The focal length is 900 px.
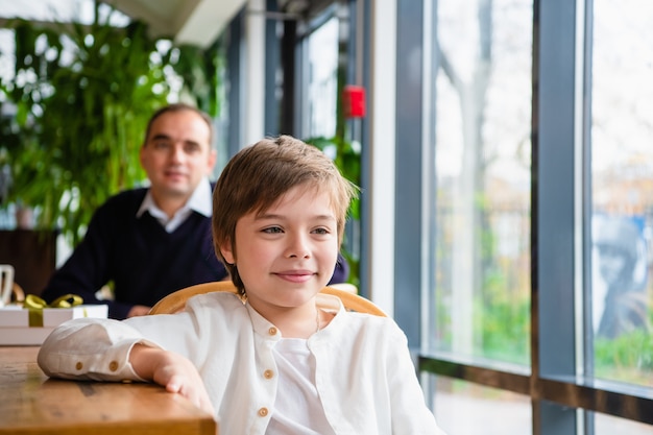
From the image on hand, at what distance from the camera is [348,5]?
4.26 m

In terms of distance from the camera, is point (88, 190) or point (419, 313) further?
point (88, 190)

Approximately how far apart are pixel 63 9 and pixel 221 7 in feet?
7.30

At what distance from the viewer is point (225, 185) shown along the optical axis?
5.07ft

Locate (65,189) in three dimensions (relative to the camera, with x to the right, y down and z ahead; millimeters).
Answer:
(-1588, -171, 5500)

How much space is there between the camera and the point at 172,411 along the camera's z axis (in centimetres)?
97

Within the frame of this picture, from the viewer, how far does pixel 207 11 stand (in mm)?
5438

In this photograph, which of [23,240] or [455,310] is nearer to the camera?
[455,310]

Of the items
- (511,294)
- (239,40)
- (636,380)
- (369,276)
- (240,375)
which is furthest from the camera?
(239,40)

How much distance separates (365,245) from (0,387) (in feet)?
8.56

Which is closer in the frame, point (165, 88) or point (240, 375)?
point (240, 375)

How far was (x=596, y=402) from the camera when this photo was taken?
2.45 metres

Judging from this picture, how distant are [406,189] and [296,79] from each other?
1.69 m

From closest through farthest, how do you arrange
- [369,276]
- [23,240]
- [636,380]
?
[636,380]
[369,276]
[23,240]

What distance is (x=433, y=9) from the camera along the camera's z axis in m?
3.71

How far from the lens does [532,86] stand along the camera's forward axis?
2689mm

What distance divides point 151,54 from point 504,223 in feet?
12.0

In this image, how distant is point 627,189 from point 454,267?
1.09 m

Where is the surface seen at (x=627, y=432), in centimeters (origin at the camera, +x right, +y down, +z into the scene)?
(81, 58, 244)

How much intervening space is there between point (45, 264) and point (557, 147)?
3221 mm

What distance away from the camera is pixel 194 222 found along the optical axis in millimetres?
3072

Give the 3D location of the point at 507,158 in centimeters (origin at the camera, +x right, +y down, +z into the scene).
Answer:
(62, -20, 311)

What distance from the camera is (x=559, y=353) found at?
8.71 ft
